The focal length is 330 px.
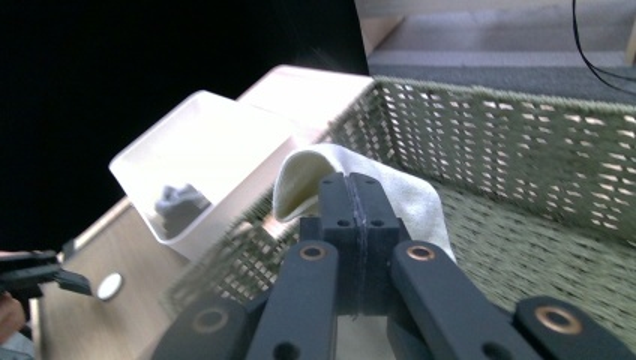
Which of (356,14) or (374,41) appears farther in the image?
(374,41)

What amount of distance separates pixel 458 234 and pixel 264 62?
1.513m

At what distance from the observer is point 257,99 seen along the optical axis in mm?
642

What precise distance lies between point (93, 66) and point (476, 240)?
4.430 feet

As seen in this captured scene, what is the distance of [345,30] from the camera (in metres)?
1.369

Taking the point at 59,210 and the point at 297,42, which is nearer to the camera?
the point at 59,210

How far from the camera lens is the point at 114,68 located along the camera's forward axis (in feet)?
3.913

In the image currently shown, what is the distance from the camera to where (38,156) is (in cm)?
112.2

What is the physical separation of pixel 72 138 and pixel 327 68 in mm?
1109

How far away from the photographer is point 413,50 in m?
1.772

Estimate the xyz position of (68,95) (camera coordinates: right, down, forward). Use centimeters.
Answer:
(-86.6, -29.0, 112.3)

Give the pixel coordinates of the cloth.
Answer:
(416, 206)

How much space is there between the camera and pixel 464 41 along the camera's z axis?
163.5 cm

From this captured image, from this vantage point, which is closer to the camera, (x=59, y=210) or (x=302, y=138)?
(x=302, y=138)

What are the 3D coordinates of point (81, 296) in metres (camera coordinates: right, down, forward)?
(-0.327, 0.163, 0.448)

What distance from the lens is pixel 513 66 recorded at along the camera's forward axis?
136.9 cm

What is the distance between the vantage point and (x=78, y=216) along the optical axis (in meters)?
1.268

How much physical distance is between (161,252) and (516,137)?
1.425ft
